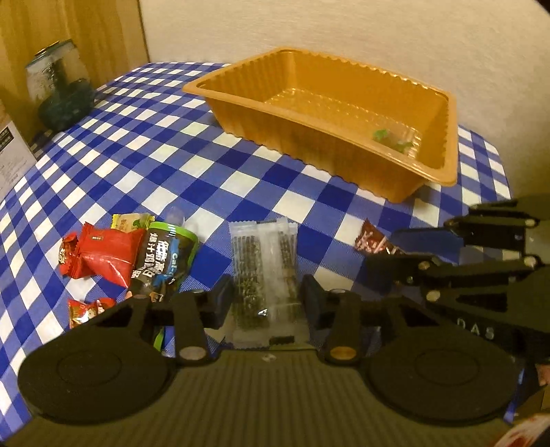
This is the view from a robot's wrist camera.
Depth to the spot at (455, 154), please. A rough figure will do.
Answer:
16 cm
Estimate the distance between the camera and the spot at (142, 27). A rough figure will do.
Answer:
47 cm
Compute the depth of the spot at (129, 128) in camera coordinates. A rough figure will do.
Answer:
32 cm
Need depth of the spot at (244, 307) from the camera. A rough figure will do.
Answer:
14 cm
